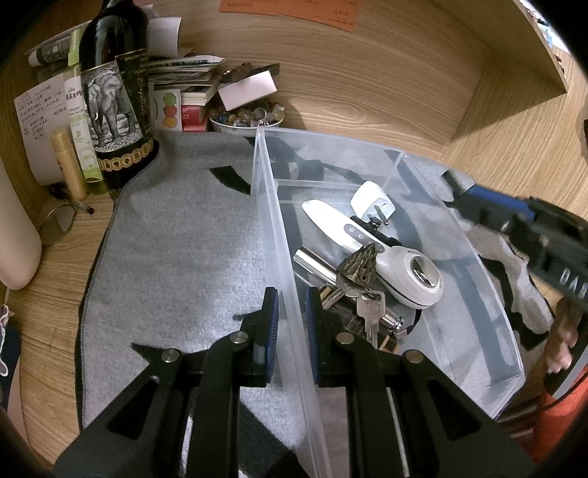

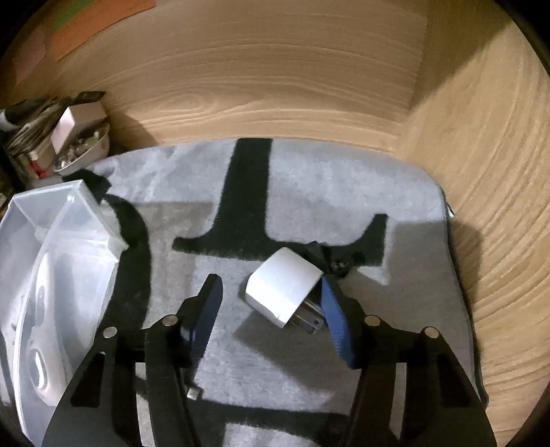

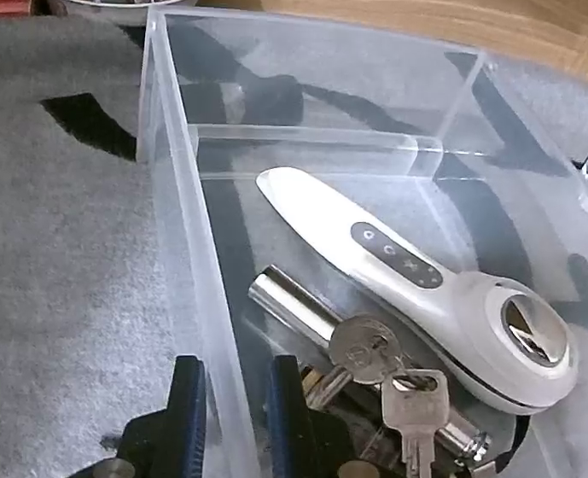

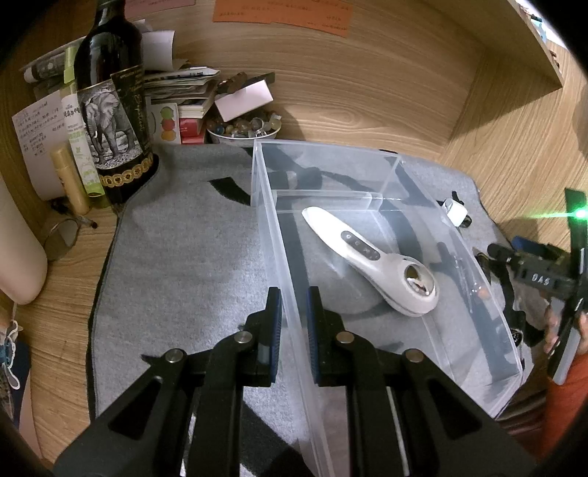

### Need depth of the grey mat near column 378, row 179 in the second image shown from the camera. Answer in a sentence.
By my estimate, the grey mat near column 378, row 179 in the second image shown is 173mm from the camera.

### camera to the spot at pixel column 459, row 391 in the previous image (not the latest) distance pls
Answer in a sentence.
The spot at pixel column 459, row 391 in the previous image (not the latest) sits 185mm from the camera.

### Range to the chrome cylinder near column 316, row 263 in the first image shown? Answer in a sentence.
The depth at the chrome cylinder near column 316, row 263 in the first image shown is 174mm.

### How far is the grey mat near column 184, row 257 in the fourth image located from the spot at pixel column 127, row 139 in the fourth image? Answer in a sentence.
Taking depth into account, the grey mat near column 184, row 257 in the fourth image and the spot at pixel column 127, row 139 in the fourth image are 125mm apart.

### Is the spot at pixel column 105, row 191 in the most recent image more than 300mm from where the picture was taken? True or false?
false

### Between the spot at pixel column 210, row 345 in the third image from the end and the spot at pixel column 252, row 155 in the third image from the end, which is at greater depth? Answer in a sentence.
Seen from the camera, of the spot at pixel column 210, row 345 in the third image from the end and the spot at pixel column 252, row 155 in the third image from the end the further one is the spot at pixel column 252, row 155 in the third image from the end.

